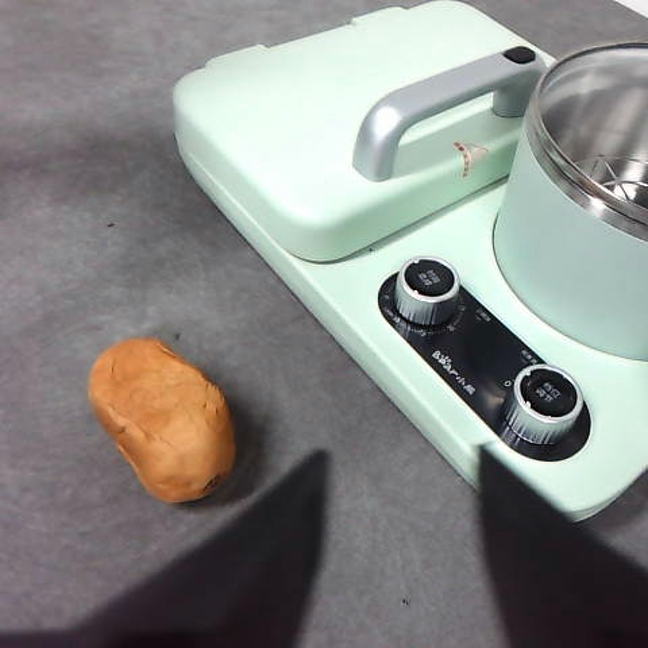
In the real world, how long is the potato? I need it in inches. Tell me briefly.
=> It's about 3.5 in long.
